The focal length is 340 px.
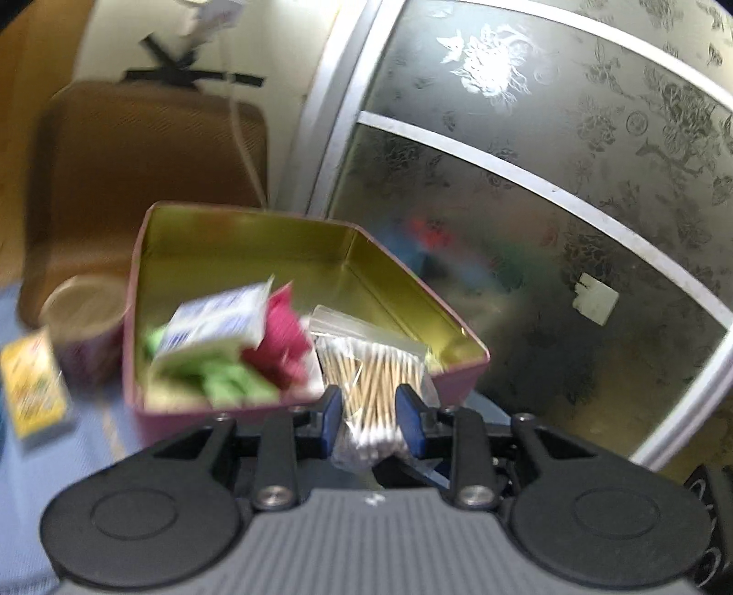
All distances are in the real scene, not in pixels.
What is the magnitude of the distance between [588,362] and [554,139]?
310 mm

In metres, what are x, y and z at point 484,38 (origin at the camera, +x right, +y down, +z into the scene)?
(0.165, -0.418, 0.372)

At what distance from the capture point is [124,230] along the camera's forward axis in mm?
351

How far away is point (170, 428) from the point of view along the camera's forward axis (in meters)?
0.155

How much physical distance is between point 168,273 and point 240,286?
0.306 feet

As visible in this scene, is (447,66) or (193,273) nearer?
(193,273)

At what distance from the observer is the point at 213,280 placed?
0.376 meters

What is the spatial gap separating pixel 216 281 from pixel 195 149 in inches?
7.55

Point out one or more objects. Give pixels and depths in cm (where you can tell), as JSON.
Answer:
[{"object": "pink tin", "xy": [458, 382], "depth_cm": 29.3}, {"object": "blue cloth", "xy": [87, 440]}]

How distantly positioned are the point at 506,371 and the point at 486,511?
1.553 ft

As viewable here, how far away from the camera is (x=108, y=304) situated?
0.691 ft

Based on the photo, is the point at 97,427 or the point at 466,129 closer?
the point at 97,427

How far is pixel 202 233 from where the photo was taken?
1.280ft

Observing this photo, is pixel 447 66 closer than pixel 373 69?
Yes

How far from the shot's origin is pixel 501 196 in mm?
435

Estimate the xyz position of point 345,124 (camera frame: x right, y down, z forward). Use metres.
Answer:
(-0.054, -0.338, 0.539)

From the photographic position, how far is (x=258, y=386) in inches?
9.96

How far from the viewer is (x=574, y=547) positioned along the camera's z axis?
4.1cm
